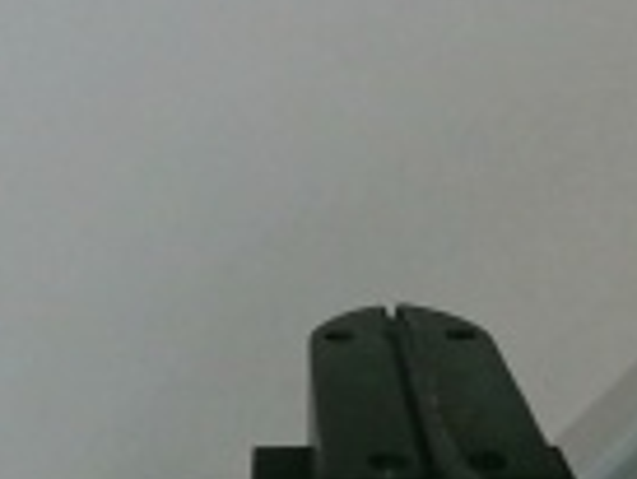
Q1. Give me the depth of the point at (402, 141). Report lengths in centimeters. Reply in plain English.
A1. The distance between the lens and the point at (402, 141) is 22.4 cm.

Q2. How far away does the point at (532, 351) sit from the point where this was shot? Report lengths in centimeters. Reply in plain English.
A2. The camera sees the point at (532, 351) at a depth of 19.1 cm.

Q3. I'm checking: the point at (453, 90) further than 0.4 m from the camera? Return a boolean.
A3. false

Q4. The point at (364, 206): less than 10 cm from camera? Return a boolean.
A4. false

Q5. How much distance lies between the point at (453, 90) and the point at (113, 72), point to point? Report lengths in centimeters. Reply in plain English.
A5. A string stretched from the point at (453, 90) to the point at (113, 72) would measure 8.3 cm.

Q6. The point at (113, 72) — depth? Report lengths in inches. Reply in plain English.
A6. The point at (113, 72) is at a depth of 9.9 in.

